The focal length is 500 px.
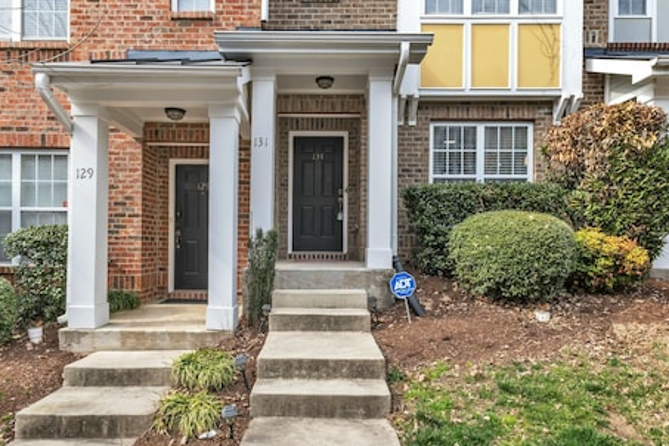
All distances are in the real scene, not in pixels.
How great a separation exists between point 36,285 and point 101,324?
1420mm

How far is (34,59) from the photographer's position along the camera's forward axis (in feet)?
27.3

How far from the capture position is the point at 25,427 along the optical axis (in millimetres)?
4102

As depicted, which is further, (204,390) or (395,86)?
(395,86)

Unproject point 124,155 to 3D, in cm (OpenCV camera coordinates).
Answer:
(-344, -109, 813)

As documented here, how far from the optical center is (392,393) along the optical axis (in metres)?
4.56

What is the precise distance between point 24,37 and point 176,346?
245 inches

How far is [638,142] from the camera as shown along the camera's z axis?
760cm

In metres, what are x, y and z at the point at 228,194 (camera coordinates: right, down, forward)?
(-1.31, -0.35, 6.12)

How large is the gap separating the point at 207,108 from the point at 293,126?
9.33ft

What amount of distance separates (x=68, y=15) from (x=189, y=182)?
11.1 feet

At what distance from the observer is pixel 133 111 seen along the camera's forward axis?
288 inches

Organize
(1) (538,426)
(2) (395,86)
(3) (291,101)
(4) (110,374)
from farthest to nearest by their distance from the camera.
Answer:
(3) (291,101) > (2) (395,86) > (4) (110,374) > (1) (538,426)

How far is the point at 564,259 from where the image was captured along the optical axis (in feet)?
20.9

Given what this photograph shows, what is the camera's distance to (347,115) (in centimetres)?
945

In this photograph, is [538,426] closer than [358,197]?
Yes

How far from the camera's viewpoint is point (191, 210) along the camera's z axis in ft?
29.2

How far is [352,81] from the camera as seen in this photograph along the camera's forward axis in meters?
7.93

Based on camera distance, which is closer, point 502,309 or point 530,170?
point 502,309

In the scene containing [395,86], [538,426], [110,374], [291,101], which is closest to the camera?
[538,426]

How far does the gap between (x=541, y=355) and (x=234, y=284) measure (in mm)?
3489

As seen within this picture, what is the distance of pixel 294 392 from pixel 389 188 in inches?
142

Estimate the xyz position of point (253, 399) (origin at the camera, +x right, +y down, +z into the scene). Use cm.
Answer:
(-71, 154, 426)
